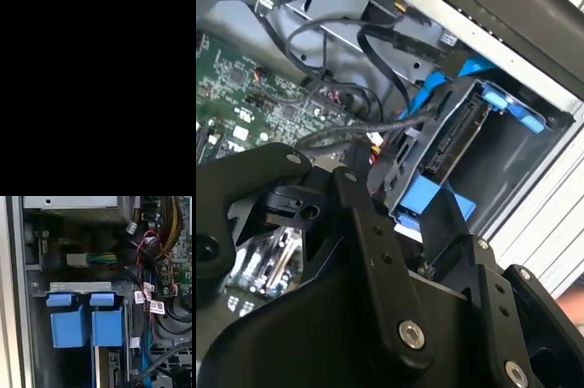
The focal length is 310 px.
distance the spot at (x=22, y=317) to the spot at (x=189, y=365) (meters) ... 0.18
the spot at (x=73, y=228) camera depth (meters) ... 0.29
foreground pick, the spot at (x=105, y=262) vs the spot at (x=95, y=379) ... spot at (x=95, y=379)
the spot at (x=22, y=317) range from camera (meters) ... 0.22
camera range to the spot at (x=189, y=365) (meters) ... 0.30
